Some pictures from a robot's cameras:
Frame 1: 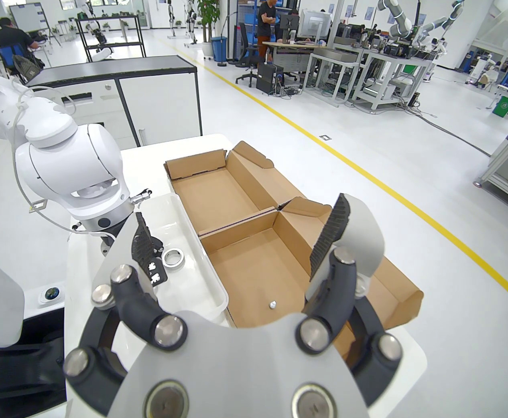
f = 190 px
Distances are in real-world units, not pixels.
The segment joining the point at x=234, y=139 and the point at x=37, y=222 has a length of 1.88 meters.
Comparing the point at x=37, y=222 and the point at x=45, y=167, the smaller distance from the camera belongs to the point at x=45, y=167.
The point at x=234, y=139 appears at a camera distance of 2.23 meters.
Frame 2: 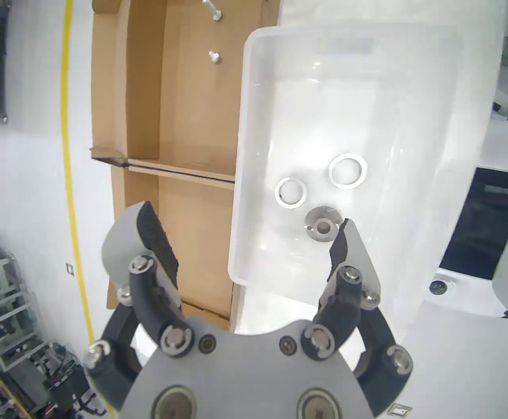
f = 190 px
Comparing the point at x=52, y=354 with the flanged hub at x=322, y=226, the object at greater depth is the point at x=52, y=354.
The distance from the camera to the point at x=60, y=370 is 2.16 meters.
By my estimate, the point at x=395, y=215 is 0.26 meters from the camera.
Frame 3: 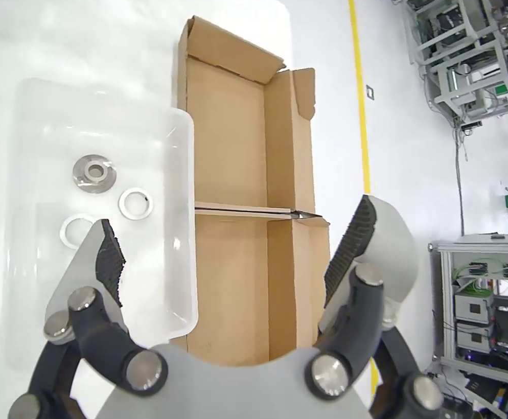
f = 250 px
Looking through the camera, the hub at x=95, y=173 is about 0.34 meters away.
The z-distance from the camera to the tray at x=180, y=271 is 0.35 meters.
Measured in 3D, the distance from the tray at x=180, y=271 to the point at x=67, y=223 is 0.16 meters.
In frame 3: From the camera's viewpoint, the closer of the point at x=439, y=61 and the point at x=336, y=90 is the point at x=336, y=90.
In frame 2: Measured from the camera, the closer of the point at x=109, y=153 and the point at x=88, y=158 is the point at x=109, y=153.
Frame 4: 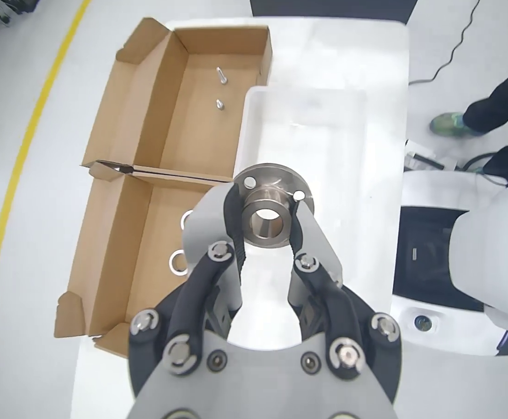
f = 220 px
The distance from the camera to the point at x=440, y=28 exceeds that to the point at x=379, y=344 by 1.03 meters.
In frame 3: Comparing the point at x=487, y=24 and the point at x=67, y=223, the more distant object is the point at x=487, y=24.
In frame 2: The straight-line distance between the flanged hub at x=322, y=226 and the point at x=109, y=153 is 0.37 meters.
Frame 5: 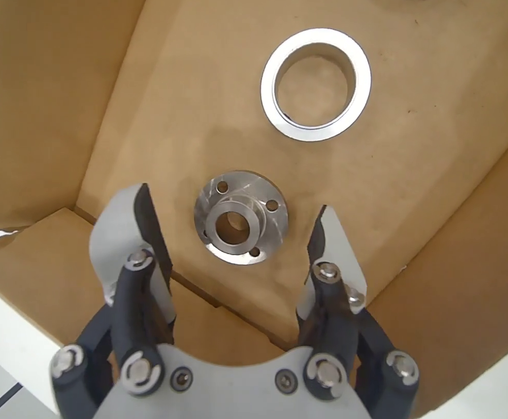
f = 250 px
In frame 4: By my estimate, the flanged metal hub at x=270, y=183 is 0.12 meters from the camera.
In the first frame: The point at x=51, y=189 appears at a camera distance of 0.22 meters.
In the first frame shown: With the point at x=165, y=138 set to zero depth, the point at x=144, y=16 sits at 3.50 meters.
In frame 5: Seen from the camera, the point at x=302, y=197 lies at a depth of 0.14 meters.
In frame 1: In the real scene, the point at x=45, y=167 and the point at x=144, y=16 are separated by 7.31 meters, point to point.
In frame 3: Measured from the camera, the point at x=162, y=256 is 0.39 meters away.
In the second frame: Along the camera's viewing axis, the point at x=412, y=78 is 0.21 meters out.
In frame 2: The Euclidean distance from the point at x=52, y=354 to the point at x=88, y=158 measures 3.10 meters.
